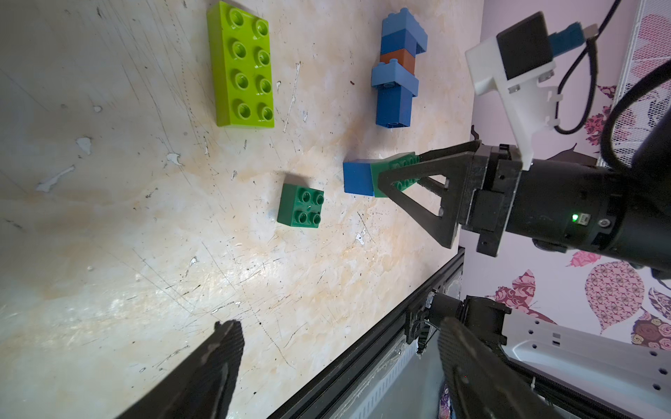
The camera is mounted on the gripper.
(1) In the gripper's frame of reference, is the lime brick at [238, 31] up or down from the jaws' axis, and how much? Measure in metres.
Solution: 0.110 m up
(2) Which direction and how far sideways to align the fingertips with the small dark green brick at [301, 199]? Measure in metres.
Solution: 0.029 m to the left
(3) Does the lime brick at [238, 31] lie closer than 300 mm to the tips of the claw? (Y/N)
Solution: Y
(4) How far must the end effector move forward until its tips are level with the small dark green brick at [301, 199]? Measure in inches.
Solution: 4.1 in
